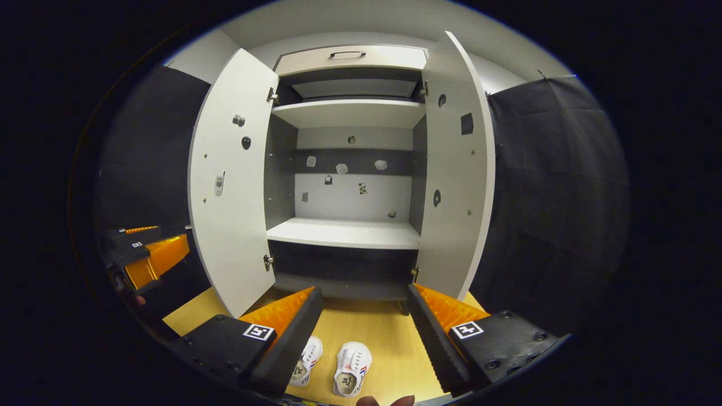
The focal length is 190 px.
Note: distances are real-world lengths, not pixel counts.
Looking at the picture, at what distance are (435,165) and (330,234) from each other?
1.264 ft

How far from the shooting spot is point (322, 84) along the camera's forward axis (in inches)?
21.48

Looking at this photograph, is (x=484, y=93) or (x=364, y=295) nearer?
(x=484, y=93)

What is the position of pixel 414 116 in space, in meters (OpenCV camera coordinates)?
(0.175, -0.347, 0.522)

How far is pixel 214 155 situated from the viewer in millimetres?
269

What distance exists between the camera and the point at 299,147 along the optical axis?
2.419ft

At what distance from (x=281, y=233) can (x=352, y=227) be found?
0.253 metres

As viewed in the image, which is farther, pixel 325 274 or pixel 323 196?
pixel 323 196

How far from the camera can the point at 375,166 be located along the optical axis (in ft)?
2.443

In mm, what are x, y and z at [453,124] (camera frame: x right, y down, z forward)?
(176, -181, 283)

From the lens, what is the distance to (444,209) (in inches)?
13.57

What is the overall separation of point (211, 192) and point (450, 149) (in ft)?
1.625

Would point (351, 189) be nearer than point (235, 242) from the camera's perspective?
No

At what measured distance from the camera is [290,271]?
60.5cm

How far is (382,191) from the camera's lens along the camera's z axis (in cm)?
75.7

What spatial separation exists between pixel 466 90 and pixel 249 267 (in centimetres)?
66.2

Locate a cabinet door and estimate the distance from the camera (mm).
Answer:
(233, 180), 346 mm

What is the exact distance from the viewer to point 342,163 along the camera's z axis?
74.9 centimetres
